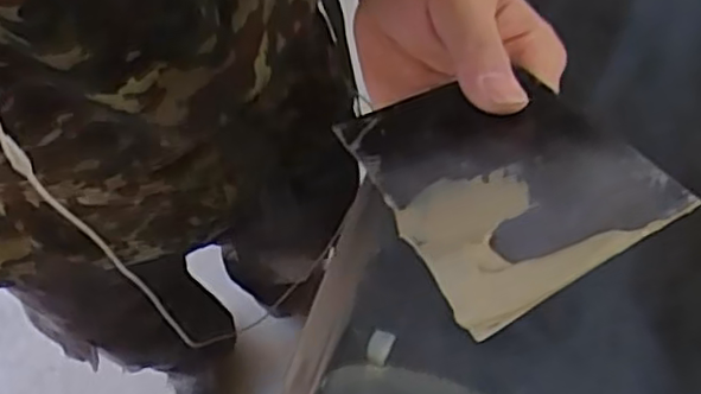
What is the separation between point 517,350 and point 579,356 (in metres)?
0.028

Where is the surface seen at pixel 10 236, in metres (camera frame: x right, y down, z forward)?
(-0.254, 0.030, 0.586)

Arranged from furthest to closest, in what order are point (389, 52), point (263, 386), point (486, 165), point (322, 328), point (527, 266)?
point (263, 386) > point (322, 328) > point (389, 52) > point (486, 165) > point (527, 266)

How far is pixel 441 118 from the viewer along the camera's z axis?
29.9cm

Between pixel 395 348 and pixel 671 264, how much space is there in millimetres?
139

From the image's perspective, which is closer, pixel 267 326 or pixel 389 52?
pixel 389 52

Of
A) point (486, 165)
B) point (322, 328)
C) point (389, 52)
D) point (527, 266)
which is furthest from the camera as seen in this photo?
point (322, 328)

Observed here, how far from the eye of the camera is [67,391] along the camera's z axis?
1325mm

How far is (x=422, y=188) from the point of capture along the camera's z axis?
27.1 centimetres

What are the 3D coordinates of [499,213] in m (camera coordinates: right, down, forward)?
(0.048, 0.005, 0.251)

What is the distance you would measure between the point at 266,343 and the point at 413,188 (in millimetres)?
1043

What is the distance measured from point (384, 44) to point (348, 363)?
0.150 meters

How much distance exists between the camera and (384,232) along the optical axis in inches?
15.43

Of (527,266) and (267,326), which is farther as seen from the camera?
(267,326)

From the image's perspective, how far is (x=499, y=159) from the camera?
10.58 inches

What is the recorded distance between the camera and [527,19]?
314mm

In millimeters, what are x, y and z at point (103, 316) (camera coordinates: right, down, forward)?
(-234, 113, 742)

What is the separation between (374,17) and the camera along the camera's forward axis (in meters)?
0.358

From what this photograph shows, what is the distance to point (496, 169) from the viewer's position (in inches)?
10.41

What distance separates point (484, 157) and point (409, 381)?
0.137m

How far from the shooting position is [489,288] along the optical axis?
224 millimetres

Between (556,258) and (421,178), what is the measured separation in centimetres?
6.7
